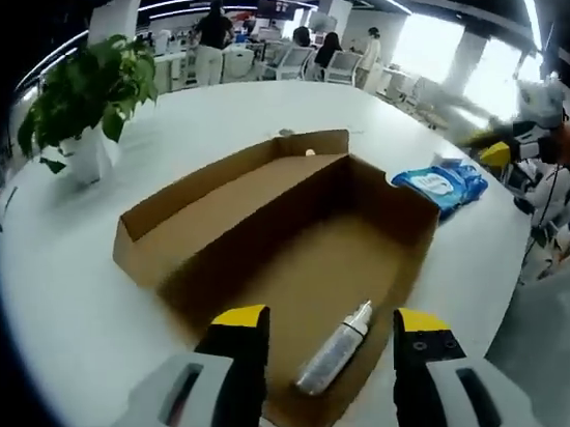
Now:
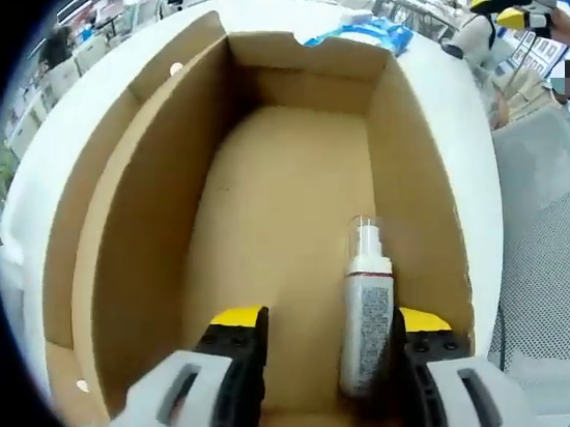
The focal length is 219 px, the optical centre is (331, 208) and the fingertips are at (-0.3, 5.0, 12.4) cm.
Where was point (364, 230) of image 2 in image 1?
[363, 306]
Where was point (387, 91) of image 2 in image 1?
[426, 236]
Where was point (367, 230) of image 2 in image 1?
[364, 307]
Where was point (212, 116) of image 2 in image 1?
[317, 202]
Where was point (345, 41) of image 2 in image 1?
[414, 192]
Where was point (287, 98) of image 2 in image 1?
[367, 214]
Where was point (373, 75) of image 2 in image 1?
[423, 223]
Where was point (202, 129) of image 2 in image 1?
[310, 207]
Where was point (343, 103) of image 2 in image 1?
[400, 232]
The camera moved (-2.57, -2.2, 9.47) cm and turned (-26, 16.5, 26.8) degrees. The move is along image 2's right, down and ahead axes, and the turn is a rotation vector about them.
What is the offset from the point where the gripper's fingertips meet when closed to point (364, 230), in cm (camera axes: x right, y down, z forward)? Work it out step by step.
Same point in image 1: (363, 306)
Lens distortion: too large to triangulate
Estimated depth ≈ 14.1 cm
Right of the camera = (x - centre x) * depth / focal length = (364 - 331) * 14.1 / 219 = 2.1 cm
Down from the camera = (y - centre y) * depth / focal length = (230 - 208) * 14.1 / 219 = 1.4 cm
From the fingertips = (right, down, depth) - fingertips = (2.1, 1.4, 14.1) - (-0.3, 5.0, 12.4) = (2.4, -3.6, 1.7) cm
Between the fingers? no
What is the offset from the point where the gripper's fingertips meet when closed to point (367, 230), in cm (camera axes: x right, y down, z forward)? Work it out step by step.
Same point in image 1: (364, 307)
Lens distortion: too large to triangulate
Estimated depth ≈ 14.1 cm
Right of the camera = (x - centre x) * depth / focal length = (367 - 331) * 14.1 / 219 = 2.3 cm
Down from the camera = (y - centre y) * depth / focal length = (230 - 208) * 14.1 / 219 = 1.4 cm
From the fingertips = (right, down, depth) - fingertips = (2.3, 1.4, 14.1) - (-0.3, 5.0, 12.4) = (2.6, -3.6, 1.7) cm
Between the fingers? no
